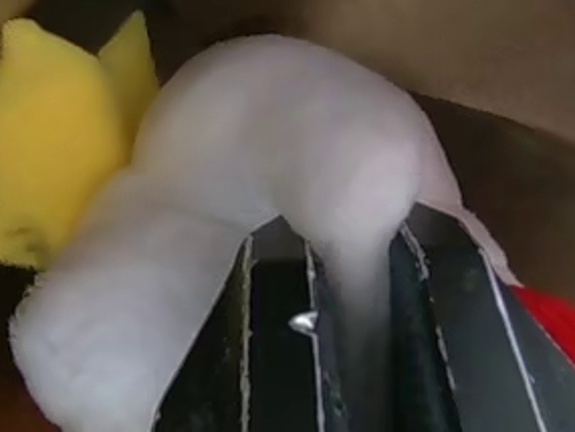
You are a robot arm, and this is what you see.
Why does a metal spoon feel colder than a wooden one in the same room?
Metal conducts heat away from your hand faster than wood does.
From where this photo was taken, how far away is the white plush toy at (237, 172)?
10 centimetres
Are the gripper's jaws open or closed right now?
The jaws are partly open, with some of the soft item pinched between them.
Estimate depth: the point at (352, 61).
11 centimetres
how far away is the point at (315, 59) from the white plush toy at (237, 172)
2 centimetres
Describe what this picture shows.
A dark gripper reaches toward a soft, rounded object, with a yellow item on the left and a bit of red at the right edge.
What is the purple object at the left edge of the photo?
It's yellow, not purple.
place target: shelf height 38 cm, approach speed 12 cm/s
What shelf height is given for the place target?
The shelf height given is 38 cm.
